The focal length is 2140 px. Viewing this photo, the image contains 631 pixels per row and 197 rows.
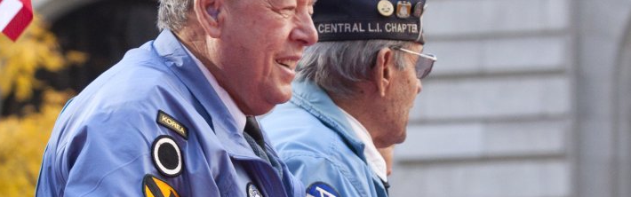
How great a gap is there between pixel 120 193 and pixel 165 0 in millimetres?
879

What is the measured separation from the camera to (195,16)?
5.31m

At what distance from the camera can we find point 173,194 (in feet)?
15.9

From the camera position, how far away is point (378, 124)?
6.85 metres

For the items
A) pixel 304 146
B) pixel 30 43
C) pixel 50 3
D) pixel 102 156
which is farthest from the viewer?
pixel 50 3

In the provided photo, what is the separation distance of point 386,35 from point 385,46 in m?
0.04

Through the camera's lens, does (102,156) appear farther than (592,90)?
No

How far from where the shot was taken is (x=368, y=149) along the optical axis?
6.75 m

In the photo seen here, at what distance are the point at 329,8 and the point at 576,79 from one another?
1253 centimetres

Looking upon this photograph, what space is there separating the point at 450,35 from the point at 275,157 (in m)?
13.9

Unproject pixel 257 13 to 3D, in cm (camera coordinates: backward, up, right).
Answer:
(-527, 21, -14)

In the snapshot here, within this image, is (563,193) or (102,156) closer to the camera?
(102,156)

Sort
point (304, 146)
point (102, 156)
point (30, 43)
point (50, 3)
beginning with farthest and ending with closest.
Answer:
point (50, 3) > point (30, 43) > point (304, 146) > point (102, 156)

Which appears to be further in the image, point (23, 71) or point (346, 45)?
point (23, 71)

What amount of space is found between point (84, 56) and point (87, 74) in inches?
83.3

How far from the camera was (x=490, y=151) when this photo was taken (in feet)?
62.6

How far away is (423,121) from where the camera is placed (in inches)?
759

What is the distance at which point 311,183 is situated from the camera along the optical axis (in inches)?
241

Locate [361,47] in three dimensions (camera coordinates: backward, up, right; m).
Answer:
(-6.82, 0.16, 0.15)

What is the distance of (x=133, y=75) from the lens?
5.06 m

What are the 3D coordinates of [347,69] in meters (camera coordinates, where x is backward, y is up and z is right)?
(-6.80, 0.09, 0.10)

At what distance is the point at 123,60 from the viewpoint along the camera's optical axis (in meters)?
5.27

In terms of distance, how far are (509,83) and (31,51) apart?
14.7 ft
